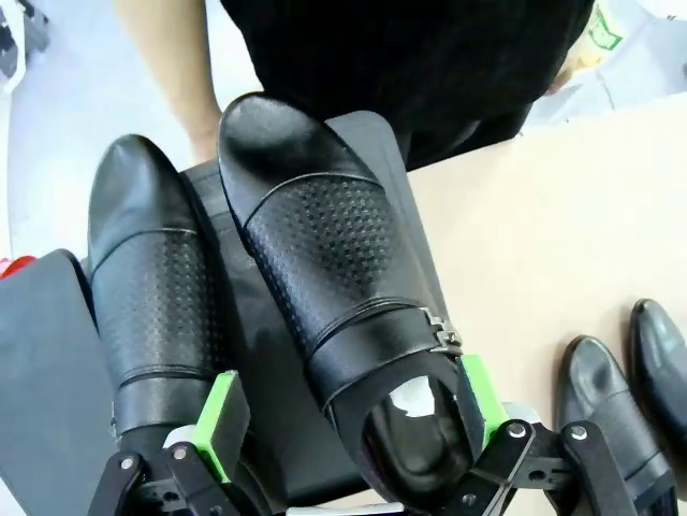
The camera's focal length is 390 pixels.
<question>how far away is the surface at [218, 462] from the camera in this shot</question>
<answer>approx. 0.098 metres</answer>
<question>How far from the camera would you say the surface at [405, 187] is?</question>
<answer>approx. 0.241 metres</answer>
<question>Let me check the distance from the surface at [405, 187] to the surface at [351, 198].</question>
<answer>approx. 0.060 metres</answer>
<question>Estimate the distance between the camera and the surface at [531, 397].</question>
<answer>approx. 0.328 metres</answer>
